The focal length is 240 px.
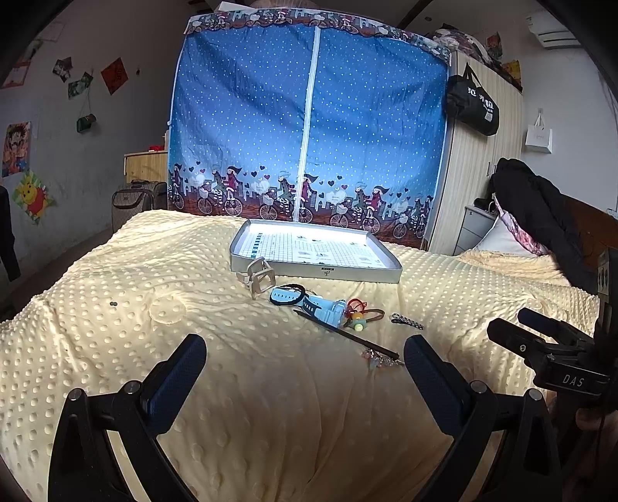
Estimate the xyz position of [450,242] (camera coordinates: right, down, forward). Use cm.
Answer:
(96.0, -17.5, 135.3)

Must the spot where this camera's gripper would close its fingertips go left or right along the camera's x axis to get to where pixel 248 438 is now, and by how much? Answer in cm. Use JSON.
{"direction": "left", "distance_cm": 3.8}

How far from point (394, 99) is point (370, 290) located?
1096 millimetres

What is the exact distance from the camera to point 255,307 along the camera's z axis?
33.0cm

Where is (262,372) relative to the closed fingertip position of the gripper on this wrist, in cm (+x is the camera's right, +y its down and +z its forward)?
(-3.9, 6.0, 7.2)

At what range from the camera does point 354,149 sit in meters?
1.053

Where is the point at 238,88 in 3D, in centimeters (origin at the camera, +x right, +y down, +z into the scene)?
(-34.2, -92.7, 92.6)

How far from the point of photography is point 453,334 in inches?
13.18

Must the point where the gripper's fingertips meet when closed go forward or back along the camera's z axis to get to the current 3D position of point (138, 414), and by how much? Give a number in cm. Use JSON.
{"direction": "back", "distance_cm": 8.0}

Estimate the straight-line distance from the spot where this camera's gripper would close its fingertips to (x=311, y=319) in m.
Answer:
0.208

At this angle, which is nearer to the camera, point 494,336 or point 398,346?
point 494,336

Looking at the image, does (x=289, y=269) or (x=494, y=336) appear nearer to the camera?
(x=494, y=336)

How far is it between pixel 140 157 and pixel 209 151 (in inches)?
26.35

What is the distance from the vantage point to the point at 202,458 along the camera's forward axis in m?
0.105

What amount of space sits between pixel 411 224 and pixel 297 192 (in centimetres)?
67.5

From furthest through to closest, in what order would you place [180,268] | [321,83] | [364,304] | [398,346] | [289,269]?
[321,83], [289,269], [364,304], [180,268], [398,346]

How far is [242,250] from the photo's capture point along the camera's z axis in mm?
523

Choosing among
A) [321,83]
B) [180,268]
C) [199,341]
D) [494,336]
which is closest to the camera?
[199,341]

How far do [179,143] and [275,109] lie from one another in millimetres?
558

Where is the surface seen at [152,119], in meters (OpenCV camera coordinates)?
(-1.863, -1.827, 2.019)

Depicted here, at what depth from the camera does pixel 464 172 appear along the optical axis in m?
1.142

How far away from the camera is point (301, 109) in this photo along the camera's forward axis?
97.3cm

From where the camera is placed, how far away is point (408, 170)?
1.097 metres

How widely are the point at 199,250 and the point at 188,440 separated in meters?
0.376

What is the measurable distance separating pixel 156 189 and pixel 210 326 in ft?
4.322

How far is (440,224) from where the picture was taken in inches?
51.66

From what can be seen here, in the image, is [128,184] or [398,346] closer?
[398,346]
